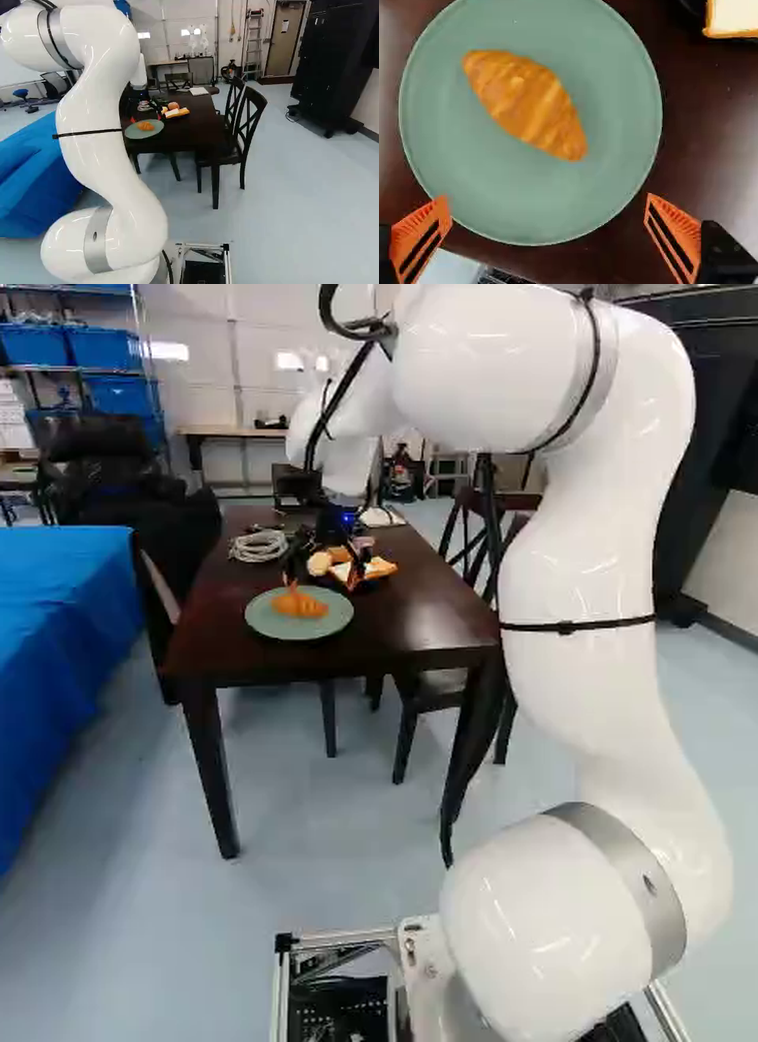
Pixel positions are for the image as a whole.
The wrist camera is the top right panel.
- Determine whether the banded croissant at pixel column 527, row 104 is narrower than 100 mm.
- Yes.
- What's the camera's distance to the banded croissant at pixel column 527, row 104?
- Its depth is about 21.0 cm.
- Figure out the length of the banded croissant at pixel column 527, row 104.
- That's around 12.4 cm.
